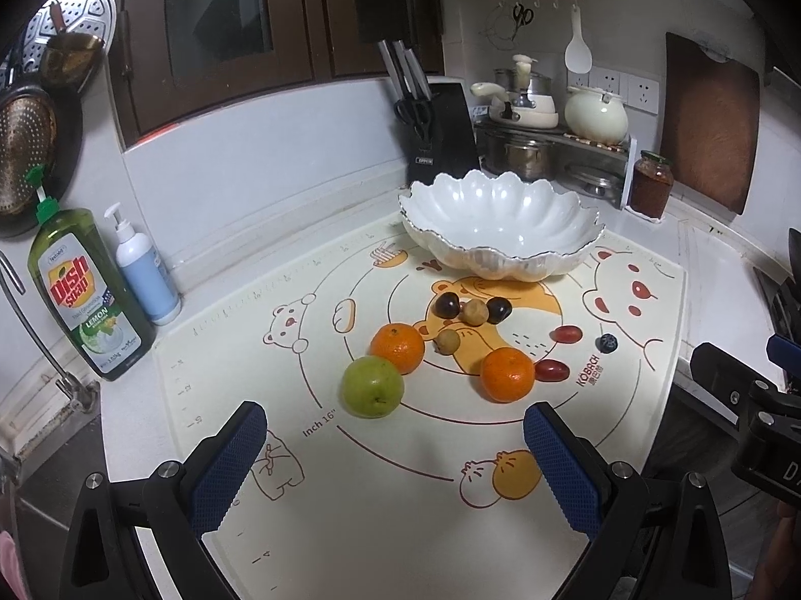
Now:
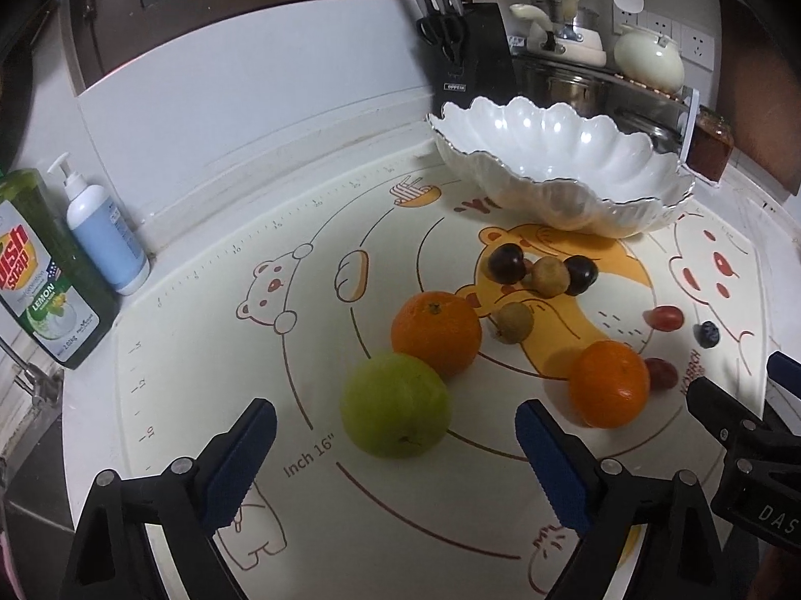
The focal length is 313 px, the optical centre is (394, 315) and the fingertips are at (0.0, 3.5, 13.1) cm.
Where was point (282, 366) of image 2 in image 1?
[300, 373]
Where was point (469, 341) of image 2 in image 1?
[416, 352]
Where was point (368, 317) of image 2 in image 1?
[355, 342]
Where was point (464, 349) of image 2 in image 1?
[412, 355]
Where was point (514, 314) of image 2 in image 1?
[446, 336]
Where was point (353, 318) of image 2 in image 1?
[345, 343]
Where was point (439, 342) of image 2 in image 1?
[397, 352]
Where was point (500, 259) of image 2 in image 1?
[442, 303]
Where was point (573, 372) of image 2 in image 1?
[481, 367]
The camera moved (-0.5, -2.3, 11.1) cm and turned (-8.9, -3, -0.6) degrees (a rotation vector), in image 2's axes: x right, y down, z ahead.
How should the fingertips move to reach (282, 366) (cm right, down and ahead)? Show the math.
Same point in image 1: (300, 373)
Lens distortion: small
With the camera's turn undone = (300, 373) rotated by (8.9, 3, 0.6) degrees = (319, 322)
Disparity in y = 322 − 366 = -44 px
Pixels from centre = 322 − 315 = 7 px
Depth = (focal length × move down − pixels from centre × move ahead) ÷ disparity = (313 × (-2.3) − 7 × 11.1) ÷ (-44) = (-719.9 − 77.7) ÷ (-44) = -797.6 ÷ (-44) = 18.1 cm
Right of the camera ≈ -6.8 cm
Down from the camera ≈ 3.1 cm
From the fingertips = (right, down, depth) − fingertips = (-6.8, 3.1, 18.1) − (0.0, 3.5, 13.1) = (-6.8, -0.4, 5.0) cm
If I closed now, would that point be between the fingertips? no
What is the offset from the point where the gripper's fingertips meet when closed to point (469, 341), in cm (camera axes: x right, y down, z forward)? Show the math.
Same point in image 1: (416, 352)
Lens distortion: small
With the camera's turn undone = (416, 352) rotated by (8.9, 3, 0.6) degrees = (432, 304)
Disparity in x = 432 − 469 = -37 px
Pixels from centre = 432 − 394 = 38 px
Depth = (focal length × move right − pixels from centre × move ahead) ÷ disparity = (313 × (-0.5) − 38 × 11.1) ÷ (-37) = (-156.5 − 421.8) ÷ (-37) = -578.3 ÷ (-37) = 15.6 cm
Right of the camera = (x − centre x) × depth ÷ focal length = (469 − 394) × 15.6 ÷ 313 = 3.7 cm
Down from the camera = (y − centre y) × depth ÷ focal length = (341 − 315) × 15.6 ÷ 313 = 1.3 cm
From the fingertips = (right, down, depth) − fingertips = (3.7, 1.3, 15.6) − (0.0, 3.5, 13.1) = (3.7, -2.2, 2.5) cm
If I closed now, would that point be between the fingertips? no
